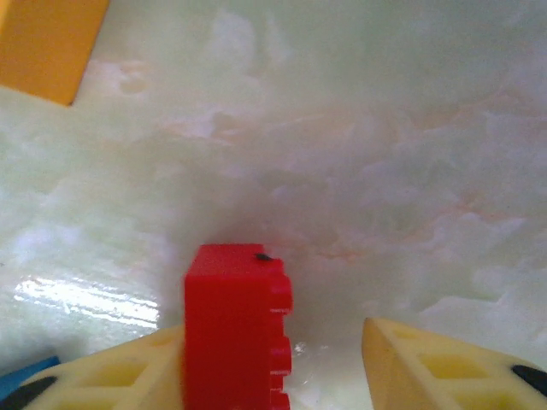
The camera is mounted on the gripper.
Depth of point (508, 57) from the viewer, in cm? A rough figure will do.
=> roughly 10 centimetres
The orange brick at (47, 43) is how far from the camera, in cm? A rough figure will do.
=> roughly 8 centimetres
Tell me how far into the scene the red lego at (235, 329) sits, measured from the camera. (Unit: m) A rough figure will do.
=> roughly 0.07 metres
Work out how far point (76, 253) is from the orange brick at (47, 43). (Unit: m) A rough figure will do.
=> roughly 0.06 metres
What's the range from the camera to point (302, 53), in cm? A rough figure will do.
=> roughly 10 centimetres
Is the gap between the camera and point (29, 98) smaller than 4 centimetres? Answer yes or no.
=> no
